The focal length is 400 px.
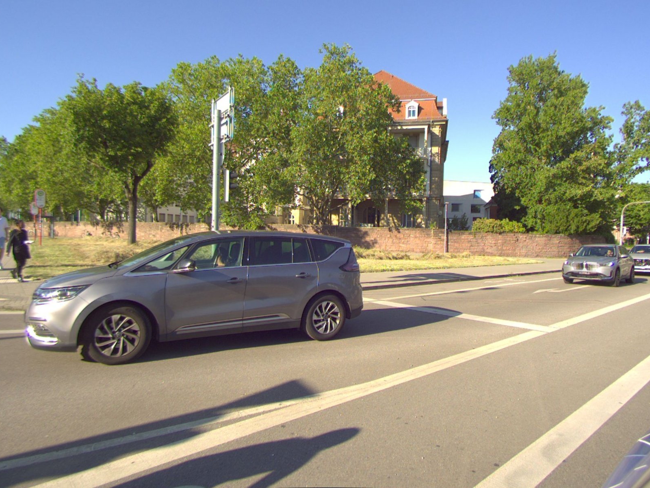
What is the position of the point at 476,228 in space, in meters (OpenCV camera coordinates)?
(14.24, -1.37, 37.71)

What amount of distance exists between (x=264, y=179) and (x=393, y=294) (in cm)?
3338

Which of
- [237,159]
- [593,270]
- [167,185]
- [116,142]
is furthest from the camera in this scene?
[167,185]

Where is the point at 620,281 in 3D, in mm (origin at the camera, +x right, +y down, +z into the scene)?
(11171, 1354, 15159)

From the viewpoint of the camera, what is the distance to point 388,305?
9.66m

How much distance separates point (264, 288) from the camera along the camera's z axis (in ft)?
19.0

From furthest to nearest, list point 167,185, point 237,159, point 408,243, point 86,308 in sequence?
point 167,185 → point 237,159 → point 408,243 → point 86,308

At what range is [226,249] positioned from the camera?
7.11 meters

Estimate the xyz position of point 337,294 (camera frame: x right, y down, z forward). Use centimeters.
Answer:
(20, 76, 638)

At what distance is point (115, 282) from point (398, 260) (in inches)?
727

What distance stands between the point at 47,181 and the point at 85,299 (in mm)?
51550

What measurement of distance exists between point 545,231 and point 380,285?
40.0 meters

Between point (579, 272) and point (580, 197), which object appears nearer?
point (579, 272)

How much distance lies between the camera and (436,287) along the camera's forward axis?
1335 centimetres

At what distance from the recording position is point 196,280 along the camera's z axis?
5.35 m

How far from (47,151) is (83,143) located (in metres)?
33.2

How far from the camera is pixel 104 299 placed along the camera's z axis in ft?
15.7

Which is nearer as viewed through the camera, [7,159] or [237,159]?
[237,159]

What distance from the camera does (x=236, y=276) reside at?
564 centimetres

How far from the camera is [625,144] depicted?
135 feet

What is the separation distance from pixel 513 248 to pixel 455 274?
23.7 meters

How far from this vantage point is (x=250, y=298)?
570 centimetres

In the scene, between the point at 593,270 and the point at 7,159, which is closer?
the point at 593,270
